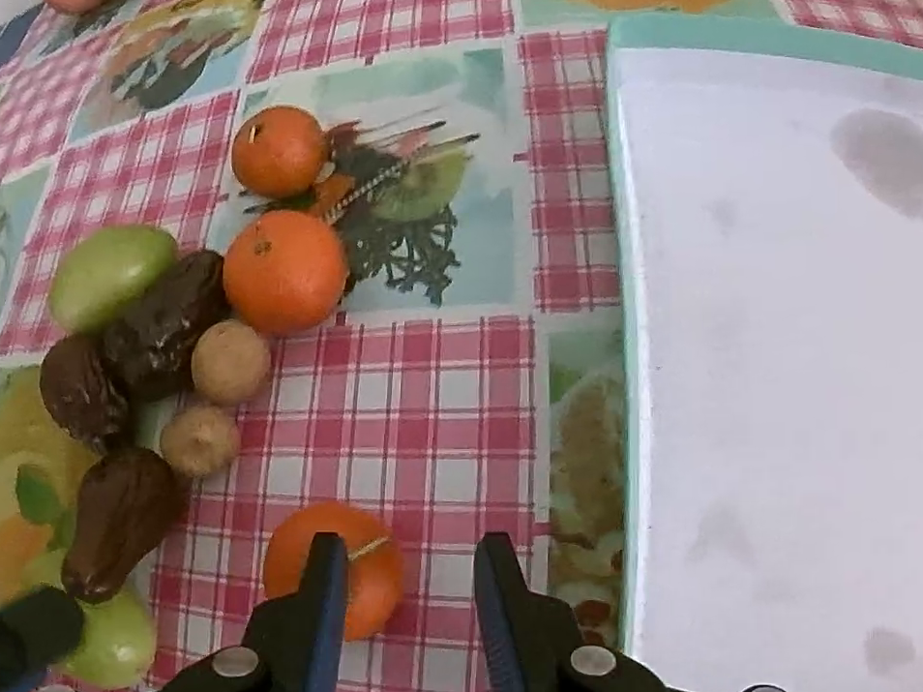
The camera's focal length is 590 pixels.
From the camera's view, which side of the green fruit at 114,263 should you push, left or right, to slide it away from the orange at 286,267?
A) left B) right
B) right

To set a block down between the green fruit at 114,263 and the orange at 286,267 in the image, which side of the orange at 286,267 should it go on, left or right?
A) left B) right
A) left

